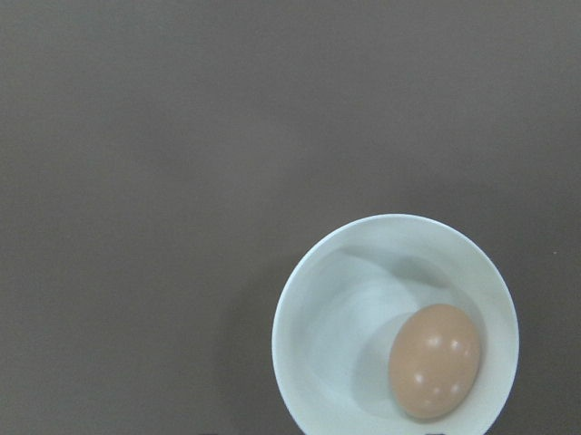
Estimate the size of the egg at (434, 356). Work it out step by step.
Real span ≈ 5.6 cm
Opposite edges: (434, 304), (434, 417)
Span in the image = 417 − 304 = 113 px
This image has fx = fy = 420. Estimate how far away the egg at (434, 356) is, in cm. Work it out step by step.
Distance = focal length × real span ÷ span in the image = 420 × 5.6 ÷ 113 = 20.8 cm
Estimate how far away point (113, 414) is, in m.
0.23
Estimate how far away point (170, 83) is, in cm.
25.7
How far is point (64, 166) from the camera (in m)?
0.25
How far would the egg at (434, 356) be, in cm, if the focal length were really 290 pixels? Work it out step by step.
Distance = focal length × real span ÷ span in the image = 290 × 5.6 ÷ 113 = 14.4 cm
